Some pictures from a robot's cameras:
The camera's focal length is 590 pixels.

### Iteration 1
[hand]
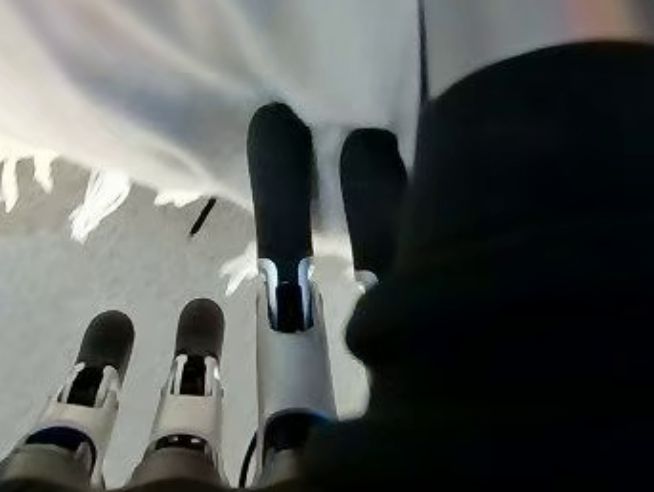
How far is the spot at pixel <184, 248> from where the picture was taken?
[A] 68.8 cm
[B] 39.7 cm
B
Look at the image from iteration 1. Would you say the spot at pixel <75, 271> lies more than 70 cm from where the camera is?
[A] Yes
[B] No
B

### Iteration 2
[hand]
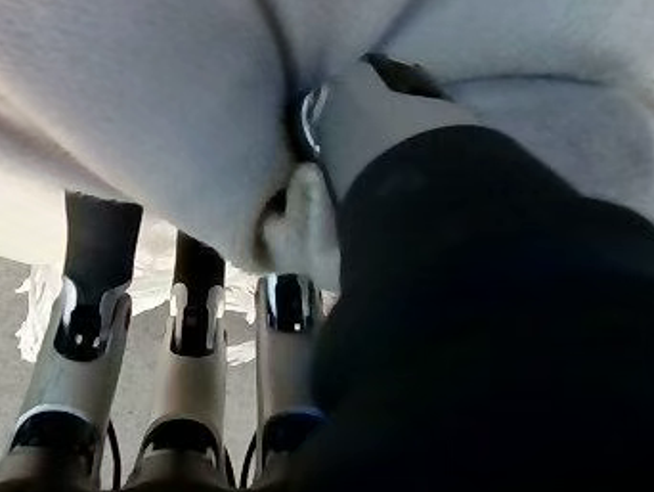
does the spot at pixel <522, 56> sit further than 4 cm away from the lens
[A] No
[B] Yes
B
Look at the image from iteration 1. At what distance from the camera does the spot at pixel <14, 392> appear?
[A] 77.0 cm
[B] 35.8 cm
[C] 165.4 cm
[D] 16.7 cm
B
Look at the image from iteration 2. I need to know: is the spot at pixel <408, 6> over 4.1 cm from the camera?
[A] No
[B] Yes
B

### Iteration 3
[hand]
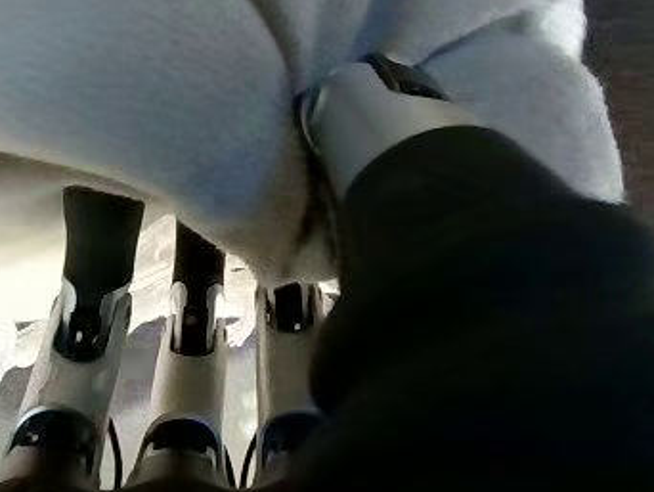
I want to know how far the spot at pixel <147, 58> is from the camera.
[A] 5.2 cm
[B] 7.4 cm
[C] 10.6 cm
B
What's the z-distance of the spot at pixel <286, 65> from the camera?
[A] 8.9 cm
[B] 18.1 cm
A
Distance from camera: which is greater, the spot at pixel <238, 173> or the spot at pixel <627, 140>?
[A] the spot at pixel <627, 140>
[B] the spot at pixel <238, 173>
A
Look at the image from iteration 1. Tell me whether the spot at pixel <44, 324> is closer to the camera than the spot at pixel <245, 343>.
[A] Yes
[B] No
A
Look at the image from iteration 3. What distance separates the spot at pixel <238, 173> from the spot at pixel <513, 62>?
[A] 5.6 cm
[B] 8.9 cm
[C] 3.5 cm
A
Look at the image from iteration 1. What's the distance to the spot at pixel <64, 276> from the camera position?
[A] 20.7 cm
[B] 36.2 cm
B
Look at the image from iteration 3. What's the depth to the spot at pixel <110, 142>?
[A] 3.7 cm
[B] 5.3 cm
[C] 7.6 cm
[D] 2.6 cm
C
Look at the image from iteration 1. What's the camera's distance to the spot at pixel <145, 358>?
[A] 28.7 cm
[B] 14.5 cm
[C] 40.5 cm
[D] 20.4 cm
C
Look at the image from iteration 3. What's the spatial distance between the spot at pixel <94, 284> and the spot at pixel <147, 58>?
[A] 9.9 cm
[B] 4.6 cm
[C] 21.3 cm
B
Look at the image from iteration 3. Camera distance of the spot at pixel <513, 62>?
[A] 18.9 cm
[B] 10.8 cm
B
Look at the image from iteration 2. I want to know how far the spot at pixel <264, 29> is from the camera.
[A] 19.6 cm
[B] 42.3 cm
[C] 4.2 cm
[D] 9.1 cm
D
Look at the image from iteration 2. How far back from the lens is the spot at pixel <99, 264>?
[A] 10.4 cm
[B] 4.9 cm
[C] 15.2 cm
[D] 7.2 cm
A
